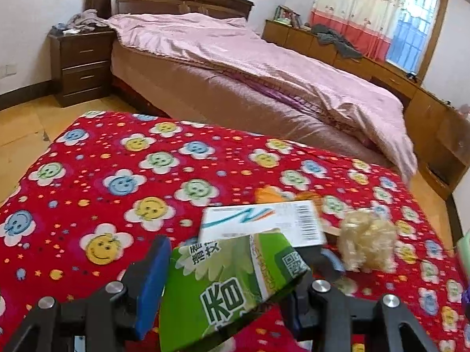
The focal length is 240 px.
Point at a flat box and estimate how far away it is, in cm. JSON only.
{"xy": [260, 219], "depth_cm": 18.0}
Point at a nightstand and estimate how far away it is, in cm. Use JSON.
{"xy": [82, 65], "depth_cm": 130.5}
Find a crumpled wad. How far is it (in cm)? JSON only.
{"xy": [369, 241], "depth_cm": 16.9}
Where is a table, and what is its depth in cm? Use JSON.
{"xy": [74, 194], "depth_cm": 19.5}
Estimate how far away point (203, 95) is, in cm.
104.7
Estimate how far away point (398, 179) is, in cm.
37.0
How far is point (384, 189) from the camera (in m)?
0.325
